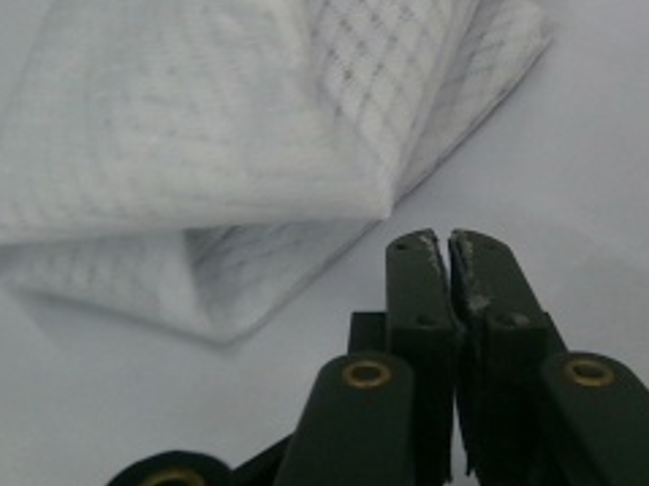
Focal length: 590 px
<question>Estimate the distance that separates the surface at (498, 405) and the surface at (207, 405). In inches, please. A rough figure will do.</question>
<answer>I'd say 3 in.</answer>
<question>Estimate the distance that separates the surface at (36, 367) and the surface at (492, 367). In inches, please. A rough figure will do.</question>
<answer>I'd say 5 in.</answer>
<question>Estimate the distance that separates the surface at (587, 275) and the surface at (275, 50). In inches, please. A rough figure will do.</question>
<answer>I'd say 3 in.</answer>
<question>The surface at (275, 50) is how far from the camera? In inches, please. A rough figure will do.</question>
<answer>Its depth is about 5 in.</answer>
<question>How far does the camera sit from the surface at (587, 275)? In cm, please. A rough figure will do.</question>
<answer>About 13 cm from the camera.</answer>
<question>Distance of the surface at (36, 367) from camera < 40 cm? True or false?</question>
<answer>true</answer>
